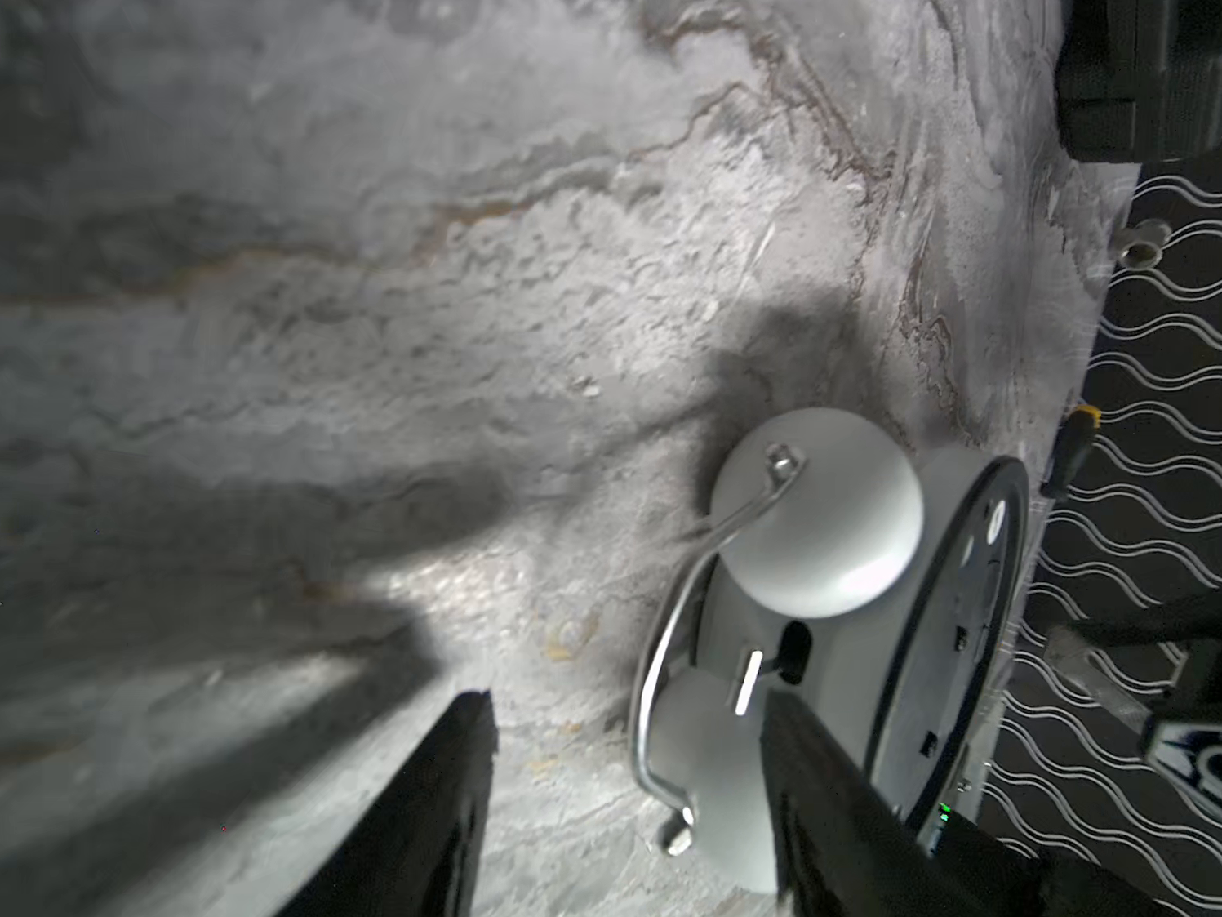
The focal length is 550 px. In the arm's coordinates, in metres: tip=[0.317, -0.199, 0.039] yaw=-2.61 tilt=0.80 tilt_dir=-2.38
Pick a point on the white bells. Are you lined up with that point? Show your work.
White bells: at (813, 510)
Spot straight below the gripper: (530, 639)
Error right in the image ~ 0.052 m
Error up in the image ~ 0.022 m
Image right, in the arm's axes = (cos(yaw), sin(yaw)) = (cos(-2.61), sin(-2.61)) = (-0.862, -0.507)
Image up, in the arm's axes = (-sin(yaw), cos(yaw)) = (0.507, -0.862)
Move = error right * image right + error up * image up = 0.052 * (-0.862, -0.507) + 0.022 * (0.507, -0.862) = (-0.034, -0.045) m
Target = tip + move = (0.317, -0.199) + (-0.034, -0.045) = (0.283, -0.244) m
Distance to move = sqrt((-0.034)**2 + (-0.045)**2) = 0.056 m
Lined up (within 0.02 m)? 0.056 >= 0.02, so no
